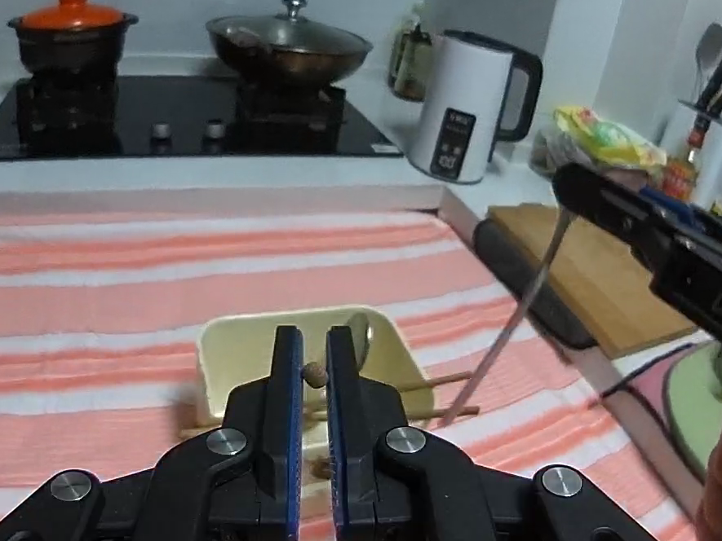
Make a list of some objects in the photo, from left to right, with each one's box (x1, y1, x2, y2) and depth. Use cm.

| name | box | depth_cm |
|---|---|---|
| white electric kettle | [407, 31, 543, 183] | 78.2 |
| wooden cutting board | [489, 205, 696, 358] | 60.3 |

